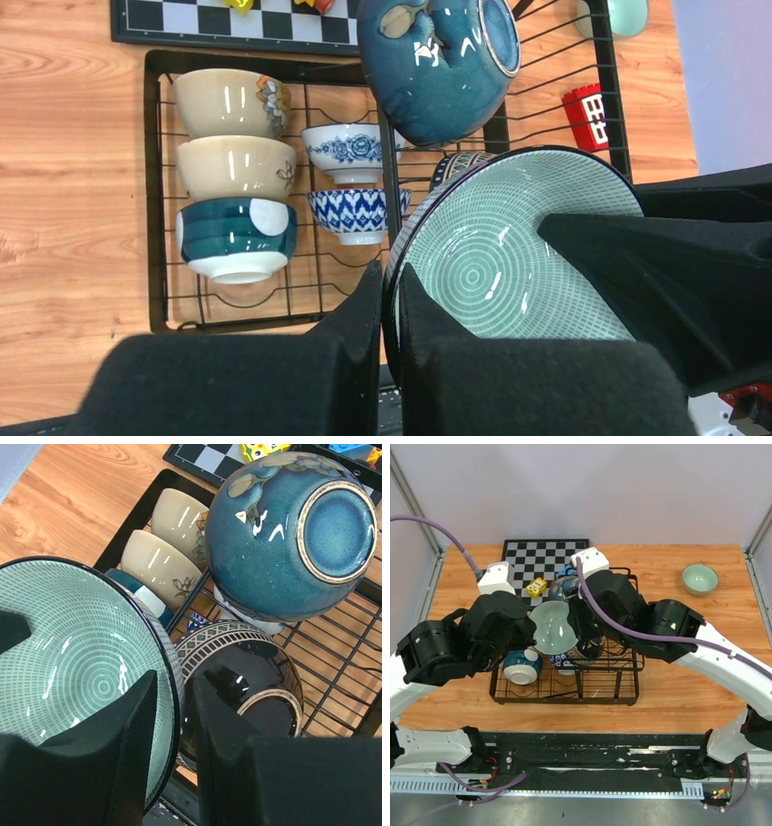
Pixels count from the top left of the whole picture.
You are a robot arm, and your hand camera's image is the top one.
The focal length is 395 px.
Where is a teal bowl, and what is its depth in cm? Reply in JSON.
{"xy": [426, 63], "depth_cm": 22.6}
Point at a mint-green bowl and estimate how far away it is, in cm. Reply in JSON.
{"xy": [482, 263], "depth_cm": 18.0}
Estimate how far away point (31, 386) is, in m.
0.39
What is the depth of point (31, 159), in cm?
40.6
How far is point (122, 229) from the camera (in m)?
0.42
